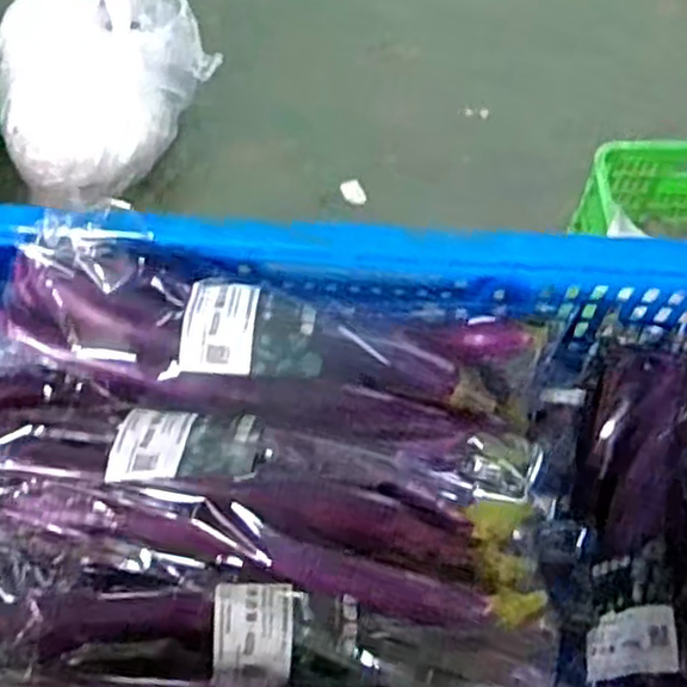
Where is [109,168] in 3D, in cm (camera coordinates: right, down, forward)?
(-50.1, -37.2, 178.5)

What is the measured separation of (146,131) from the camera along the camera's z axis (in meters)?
1.77

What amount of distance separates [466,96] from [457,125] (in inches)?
4.56

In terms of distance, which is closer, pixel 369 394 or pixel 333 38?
pixel 369 394

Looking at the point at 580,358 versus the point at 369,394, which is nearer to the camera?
the point at 369,394

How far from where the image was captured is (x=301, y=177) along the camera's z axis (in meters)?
2.00

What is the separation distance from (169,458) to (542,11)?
224.9 cm

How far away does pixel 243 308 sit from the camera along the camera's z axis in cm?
48.6

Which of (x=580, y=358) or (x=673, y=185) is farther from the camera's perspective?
(x=673, y=185)

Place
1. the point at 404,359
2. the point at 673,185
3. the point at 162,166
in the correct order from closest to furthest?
the point at 404,359
the point at 673,185
the point at 162,166

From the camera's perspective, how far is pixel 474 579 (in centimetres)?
44.2

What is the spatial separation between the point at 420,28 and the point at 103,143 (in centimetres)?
100.2

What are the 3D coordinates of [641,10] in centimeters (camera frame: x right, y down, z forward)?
(81.0, -90.8, 236.0)

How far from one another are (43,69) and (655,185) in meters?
1.30

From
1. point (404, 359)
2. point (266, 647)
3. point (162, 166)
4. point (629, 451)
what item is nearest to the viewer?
point (266, 647)

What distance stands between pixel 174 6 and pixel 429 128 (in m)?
0.68

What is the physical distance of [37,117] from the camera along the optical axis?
1.81 metres

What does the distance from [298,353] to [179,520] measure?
0.11 metres

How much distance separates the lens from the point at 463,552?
0.44m

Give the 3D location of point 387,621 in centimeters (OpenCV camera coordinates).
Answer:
(2.3, 14.7, 44.1)

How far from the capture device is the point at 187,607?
0.43 m

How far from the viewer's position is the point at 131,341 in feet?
1.57

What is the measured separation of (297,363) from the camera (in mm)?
471
